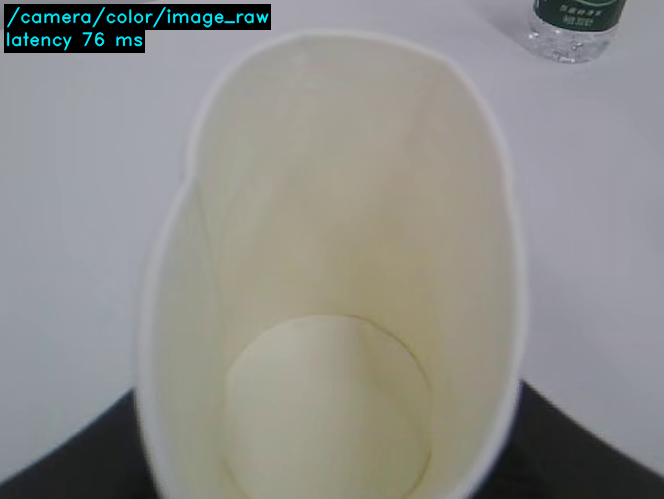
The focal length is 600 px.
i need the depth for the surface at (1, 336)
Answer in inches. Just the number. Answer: 10.9
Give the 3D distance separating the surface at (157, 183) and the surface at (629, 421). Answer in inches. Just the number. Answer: 10.4
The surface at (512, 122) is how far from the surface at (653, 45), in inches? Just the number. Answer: 6.0
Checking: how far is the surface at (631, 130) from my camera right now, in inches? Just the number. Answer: 14.9
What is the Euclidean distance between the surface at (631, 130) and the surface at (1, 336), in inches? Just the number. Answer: 14.6
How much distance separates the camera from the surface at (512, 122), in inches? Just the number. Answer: 15.1
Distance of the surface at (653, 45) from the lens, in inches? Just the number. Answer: 17.4
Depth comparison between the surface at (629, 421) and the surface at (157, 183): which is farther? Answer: surface at (157, 183)
